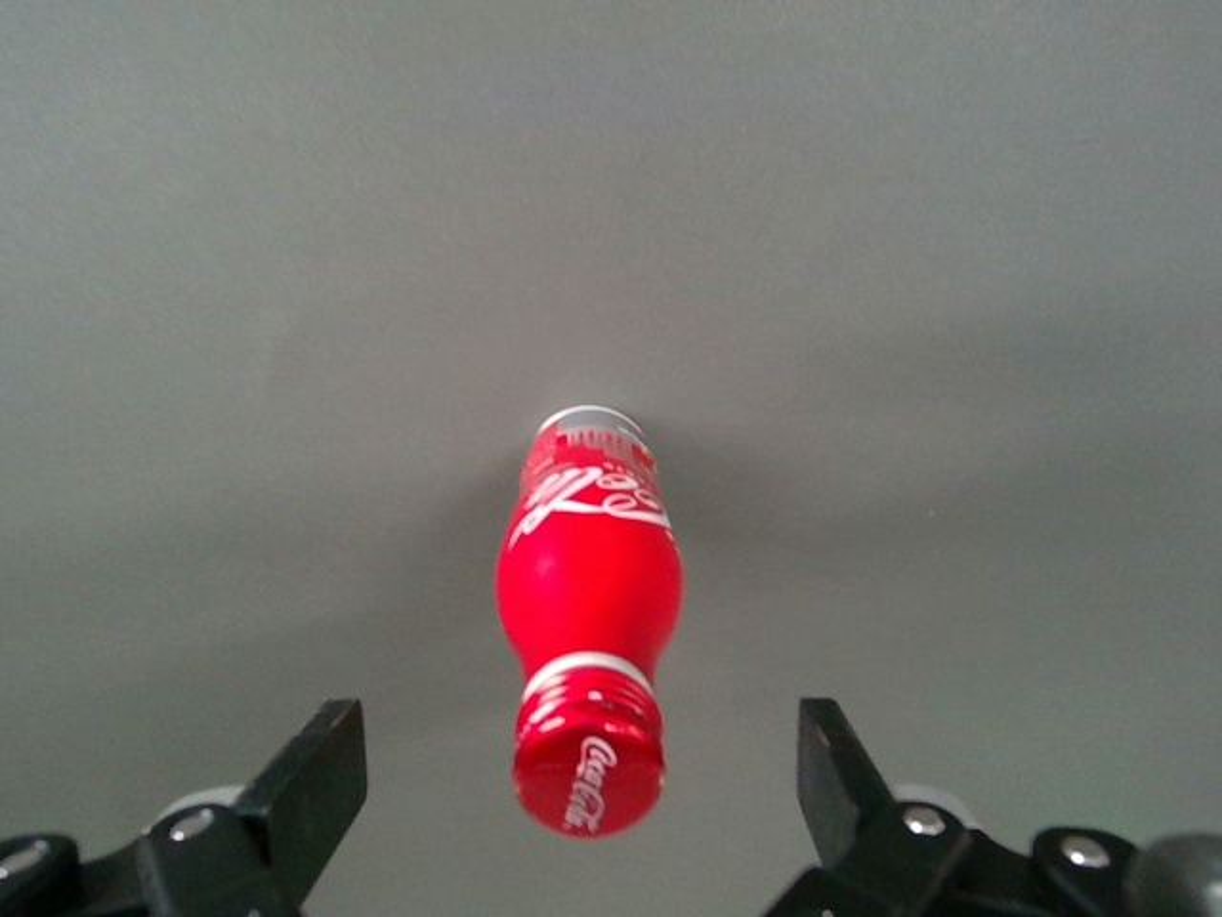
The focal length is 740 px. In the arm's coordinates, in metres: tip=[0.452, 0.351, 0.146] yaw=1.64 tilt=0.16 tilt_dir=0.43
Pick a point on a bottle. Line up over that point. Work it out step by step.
Bottle: pixel (587, 568)
Going straight down, the gripper lands at: (573, 712)
Error right in the image ≈ 0.004 m
Error up in the image ≈ 0.018 m
Image right, in the arm's axes = (cos(yaw), sin(yaw)) = (cos(1.64), sin(1.64)) = (-0.069, 0.998)
Image up, in the arm's axes = (-sin(yaw), cos(yaw)) = (-0.998, -0.069)
Move = error right × image right + error up × image up = 0.004 × (-0.069, 0.998) + 0.018 × (-0.998, -0.069) = (-0.018, 0.003) m
Target = tip + move = (0.452, 0.351) + (-0.018, 0.003) = (0.434, 0.354) m
Length of the move = √((-0.018)² + 0.003²) = 0.018 m
Lined up before the move (within 0.02 m)? 0.018 < 0.02, so yes
